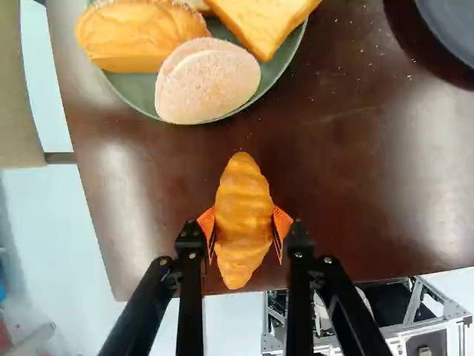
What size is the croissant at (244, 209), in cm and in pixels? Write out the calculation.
True size ≈ 13.5 cm
Opposite edges: (244, 153), (244, 285)
Apparent size = 285 - 153 = 132 px
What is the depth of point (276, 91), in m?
0.21
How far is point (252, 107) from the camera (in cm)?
21.3
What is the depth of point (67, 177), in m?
1.08
